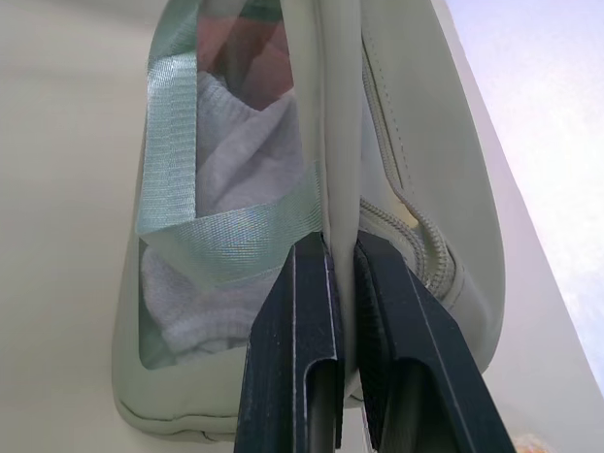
If I drew a straight line from the point at x=456, y=259 to the point at x=385, y=225, how long would it be in cm? A rough figure will do.
=> Approx. 2 cm
What is the true 3D distance from the point at x=320, y=165 to the point at x=322, y=10 in cm? A rough figure will do.
=> Approx. 4 cm
In three-dimensional space, how far apart are the point at x=350, y=249 and the point at x=387, y=273 in cm? A rough figure will do.
=> Approx. 1 cm
Depth to the point at x=322, y=10, please. Report lengths in cm. A rough figure will do.
=> Approx. 9 cm
How far does the camera sit from the point at x=385, y=225 in cm? A rough figure will do.
=> Approx. 10 cm
